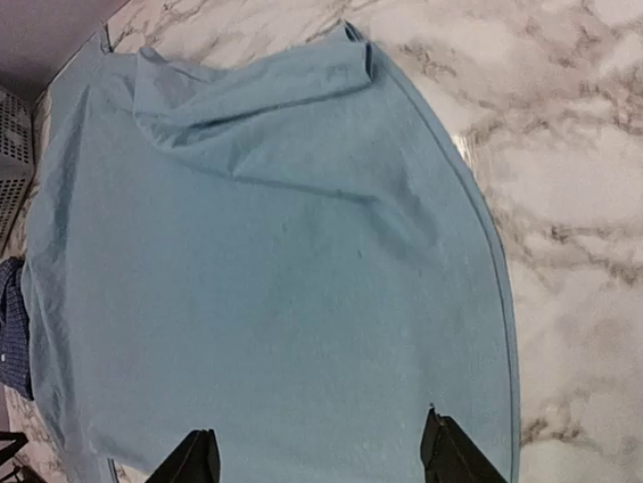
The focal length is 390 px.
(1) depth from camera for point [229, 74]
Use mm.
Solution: About 264 millimetres from the camera.
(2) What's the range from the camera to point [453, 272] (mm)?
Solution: The camera is 197 millimetres from point [453, 272].
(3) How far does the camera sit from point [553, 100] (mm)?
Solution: I'd say 174 millimetres.
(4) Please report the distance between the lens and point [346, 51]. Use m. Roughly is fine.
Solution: About 0.21 metres from the camera.
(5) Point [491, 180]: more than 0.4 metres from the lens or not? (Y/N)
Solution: N.
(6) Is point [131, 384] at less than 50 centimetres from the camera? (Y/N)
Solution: Y.
